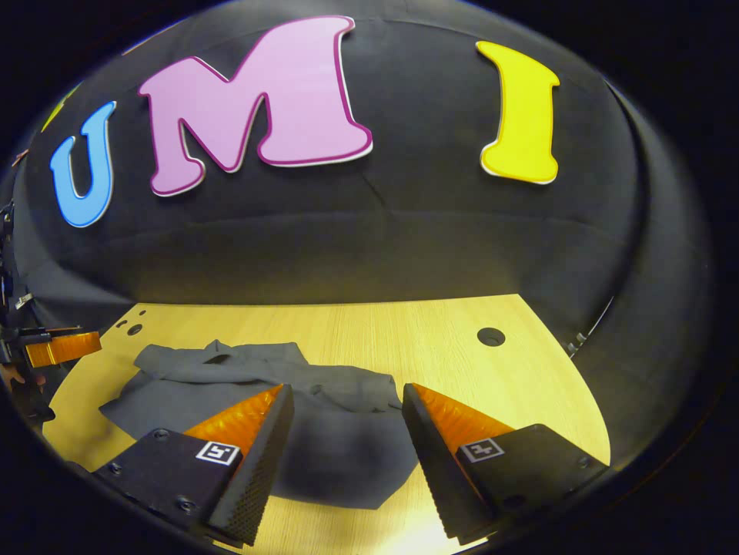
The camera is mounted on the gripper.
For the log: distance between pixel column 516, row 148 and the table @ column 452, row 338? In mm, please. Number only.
377
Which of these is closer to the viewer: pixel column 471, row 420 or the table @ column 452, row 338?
pixel column 471, row 420
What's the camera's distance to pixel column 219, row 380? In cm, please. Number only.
29.8
